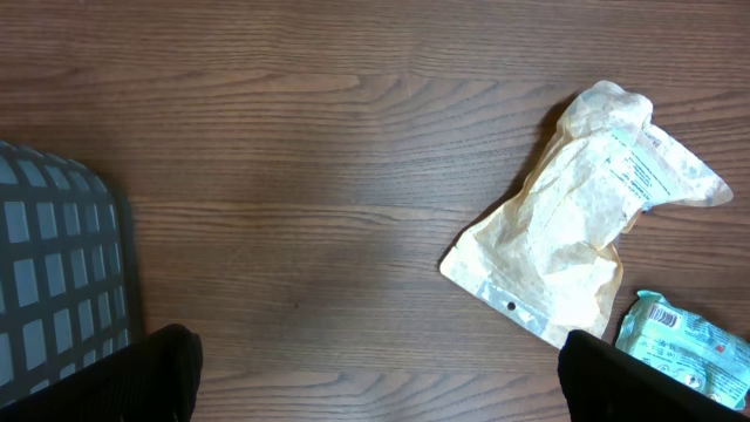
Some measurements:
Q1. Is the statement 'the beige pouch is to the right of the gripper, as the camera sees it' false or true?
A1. True

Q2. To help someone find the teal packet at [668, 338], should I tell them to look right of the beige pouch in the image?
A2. Yes

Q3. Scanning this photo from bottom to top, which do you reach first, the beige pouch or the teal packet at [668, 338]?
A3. The teal packet

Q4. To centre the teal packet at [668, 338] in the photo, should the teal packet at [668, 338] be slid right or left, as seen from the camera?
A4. Left

